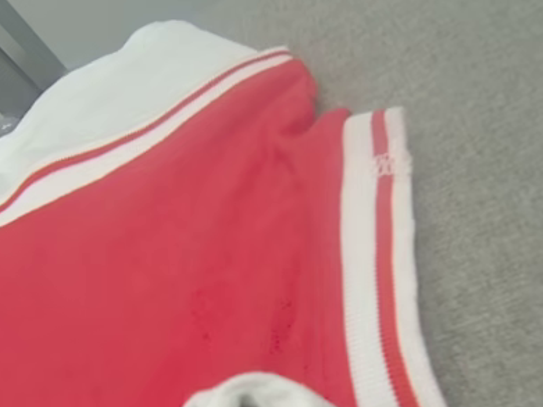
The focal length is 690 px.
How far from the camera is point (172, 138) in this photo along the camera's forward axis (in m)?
0.215

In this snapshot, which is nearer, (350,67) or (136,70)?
(350,67)

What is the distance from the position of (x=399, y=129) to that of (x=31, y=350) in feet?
0.388

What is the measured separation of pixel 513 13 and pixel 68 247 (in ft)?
0.467

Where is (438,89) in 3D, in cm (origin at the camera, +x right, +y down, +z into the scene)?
(4.3, -2.9, 18.9)

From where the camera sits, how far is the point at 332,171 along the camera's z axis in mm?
170

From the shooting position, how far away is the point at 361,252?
0.500 ft

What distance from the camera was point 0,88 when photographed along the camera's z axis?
59.2 cm

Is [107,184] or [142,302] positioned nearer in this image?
[142,302]

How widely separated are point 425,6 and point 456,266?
0.324 ft

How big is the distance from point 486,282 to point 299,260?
0.043m

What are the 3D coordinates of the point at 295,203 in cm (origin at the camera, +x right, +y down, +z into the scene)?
(0.6, 0.0, 17.2)

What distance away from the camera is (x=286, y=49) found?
242 millimetres

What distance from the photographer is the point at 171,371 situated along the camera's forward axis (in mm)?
159

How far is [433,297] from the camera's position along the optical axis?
145mm

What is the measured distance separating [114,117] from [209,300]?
0.102 meters

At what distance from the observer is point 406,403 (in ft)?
0.410

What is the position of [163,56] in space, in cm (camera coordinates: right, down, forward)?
(-4.1, -5.4, 26.4)

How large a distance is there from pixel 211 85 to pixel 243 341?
0.100m

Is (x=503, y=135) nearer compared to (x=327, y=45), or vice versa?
(x=503, y=135)

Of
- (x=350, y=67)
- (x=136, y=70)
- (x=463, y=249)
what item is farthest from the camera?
(x=136, y=70)

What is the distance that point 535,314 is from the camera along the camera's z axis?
13.3 cm

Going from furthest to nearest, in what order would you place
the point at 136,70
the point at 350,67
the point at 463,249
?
the point at 136,70
the point at 350,67
the point at 463,249
